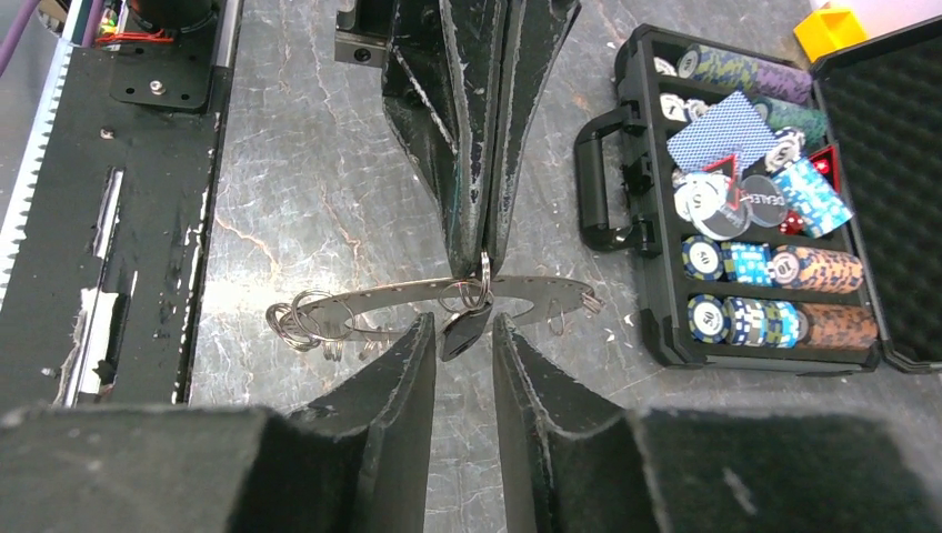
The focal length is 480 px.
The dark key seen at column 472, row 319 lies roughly 0.3 centimeters from the fingertips.
